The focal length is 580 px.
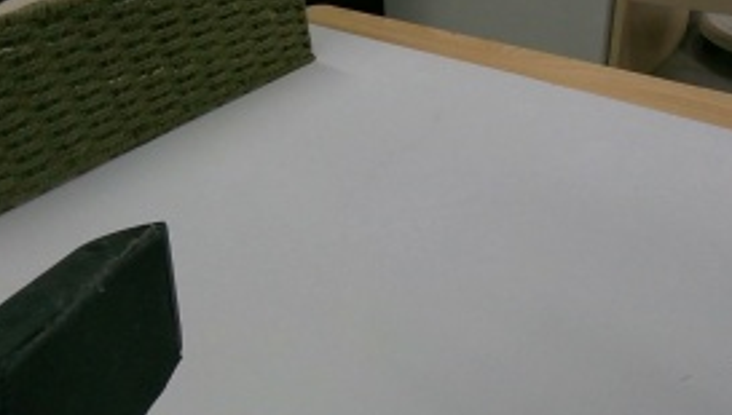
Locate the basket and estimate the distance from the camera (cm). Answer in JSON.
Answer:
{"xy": [84, 84], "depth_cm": 42.4}

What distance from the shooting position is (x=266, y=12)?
51.0 centimetres

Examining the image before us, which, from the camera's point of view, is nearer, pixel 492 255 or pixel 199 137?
pixel 492 255

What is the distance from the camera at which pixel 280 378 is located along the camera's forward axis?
270 mm

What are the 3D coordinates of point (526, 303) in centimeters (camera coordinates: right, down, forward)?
(8.0, 4.8, 28.6)

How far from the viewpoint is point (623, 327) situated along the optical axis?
265mm

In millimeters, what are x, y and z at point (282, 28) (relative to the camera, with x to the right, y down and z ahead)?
(-73, -161, 528)

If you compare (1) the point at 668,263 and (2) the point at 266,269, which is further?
(2) the point at 266,269

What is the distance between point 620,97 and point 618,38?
1120 millimetres

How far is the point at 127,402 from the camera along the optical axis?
0.082 metres

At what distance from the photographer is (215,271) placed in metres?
0.338

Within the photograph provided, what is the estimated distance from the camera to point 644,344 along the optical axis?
25.6 cm

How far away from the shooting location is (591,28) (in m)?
1.472

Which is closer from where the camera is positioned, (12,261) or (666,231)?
(666,231)

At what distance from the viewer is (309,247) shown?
0.343 m

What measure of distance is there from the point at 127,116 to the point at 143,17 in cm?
7.4

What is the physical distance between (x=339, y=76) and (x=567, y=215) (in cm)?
27.3

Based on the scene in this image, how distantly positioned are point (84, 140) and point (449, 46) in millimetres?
353
